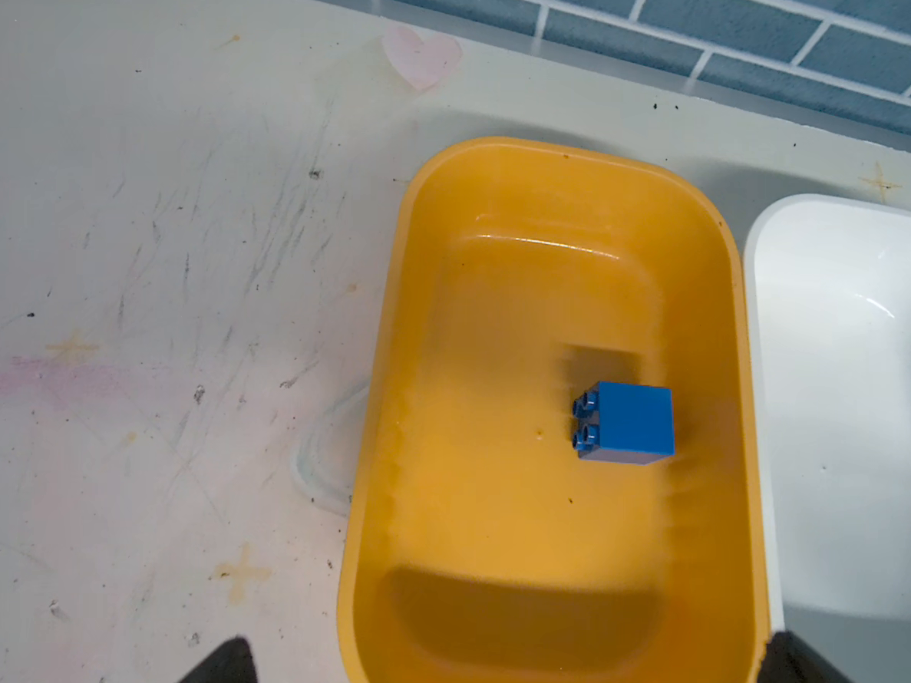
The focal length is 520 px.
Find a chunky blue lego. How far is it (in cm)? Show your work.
Position in the image: (625, 414)
Endpoints: (577, 423), (672, 423)
Apparent span = 672 - 577 = 95 px
Actual span ~ 4.7 cm
Distance = focal length * actual span / apparent span = 520 * 4.7 / 95 = 25.7 cm
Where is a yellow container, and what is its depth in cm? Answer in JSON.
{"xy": [552, 621], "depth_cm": 24.8}
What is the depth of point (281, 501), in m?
0.251
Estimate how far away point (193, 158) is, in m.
0.298
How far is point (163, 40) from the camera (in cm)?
32.0
